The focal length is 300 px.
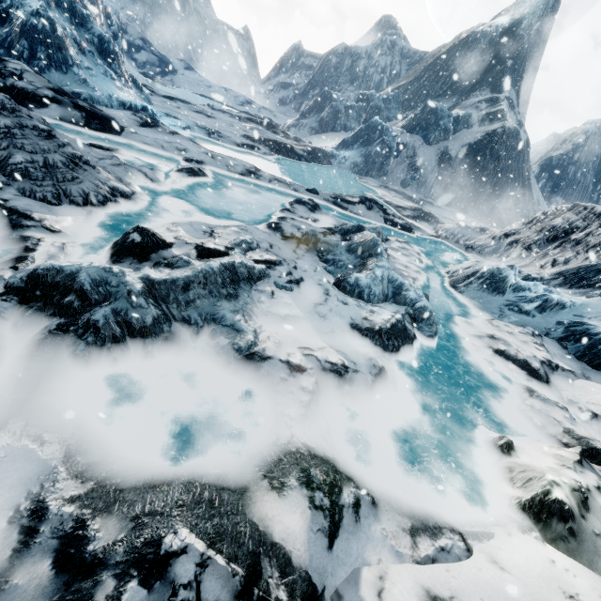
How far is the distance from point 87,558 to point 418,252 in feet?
46.6

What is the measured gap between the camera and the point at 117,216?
7.42m

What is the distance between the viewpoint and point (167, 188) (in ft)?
32.3

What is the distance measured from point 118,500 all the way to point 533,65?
7328 centimetres

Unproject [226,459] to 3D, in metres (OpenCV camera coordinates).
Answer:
(-0.86, 1.86, 3.51)

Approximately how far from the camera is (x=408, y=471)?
4.33m

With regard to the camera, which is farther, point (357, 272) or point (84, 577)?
point (357, 272)

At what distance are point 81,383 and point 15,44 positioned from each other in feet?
64.3

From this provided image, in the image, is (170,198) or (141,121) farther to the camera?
(141,121)

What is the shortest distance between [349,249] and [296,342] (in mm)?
4503

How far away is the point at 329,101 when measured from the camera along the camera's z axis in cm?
4519

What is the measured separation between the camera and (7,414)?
10.0 ft

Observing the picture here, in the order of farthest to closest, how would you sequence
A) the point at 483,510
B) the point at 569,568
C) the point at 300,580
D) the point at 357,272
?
the point at 357,272, the point at 483,510, the point at 569,568, the point at 300,580

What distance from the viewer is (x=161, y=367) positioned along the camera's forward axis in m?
4.28

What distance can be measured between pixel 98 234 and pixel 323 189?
55.0 feet

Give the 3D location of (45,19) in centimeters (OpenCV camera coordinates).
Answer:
(-1217, -1342, 1434)

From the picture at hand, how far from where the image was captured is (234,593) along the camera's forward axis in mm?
2209

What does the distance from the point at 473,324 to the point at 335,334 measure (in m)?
5.42

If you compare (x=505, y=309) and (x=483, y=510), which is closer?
(x=483, y=510)

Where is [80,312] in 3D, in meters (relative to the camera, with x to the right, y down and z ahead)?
(-3.03, 0.16, 4.13)

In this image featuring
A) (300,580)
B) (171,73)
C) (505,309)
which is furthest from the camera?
(171,73)

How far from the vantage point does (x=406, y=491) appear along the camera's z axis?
4.01m

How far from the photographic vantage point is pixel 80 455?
9.62 feet
